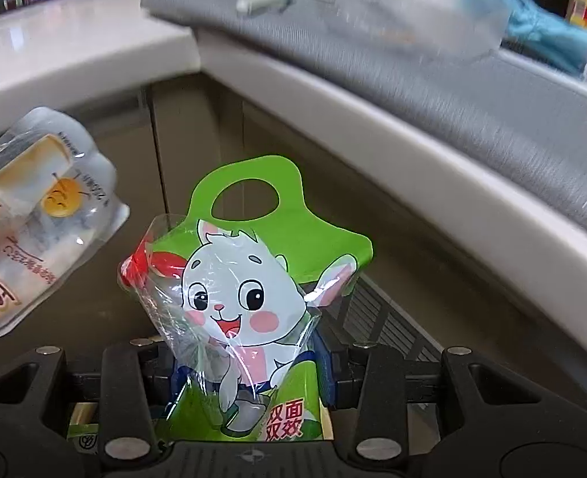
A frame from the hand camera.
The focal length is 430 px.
How much distance separates the camera from pixel [265, 151]? Give it in centimeters. A rough figure will do.
37 cm.
What's the front-to-back distance from pixel [113, 387] to pixel [290, 207], relative to the camera? Give it in centimeters. A rough figure will do.
11 cm.
What's the distance between pixel [113, 387] and pixel [294, 110]? Give it in centimeters. A rough figure will do.
23 cm.
Does pixel [361, 35] appear deeper in the image than pixel [288, 421]? Write 1 for yes and 0 for no.
1
Give an estimate of the distance between pixel [290, 207] and pixel [265, 151]. Give it in centimeters. A rough figure will do.
20 cm.
Find out if pixel [444, 173] is farther than 30 cm from the camera
Write 1 for yes and 0 for no.
0
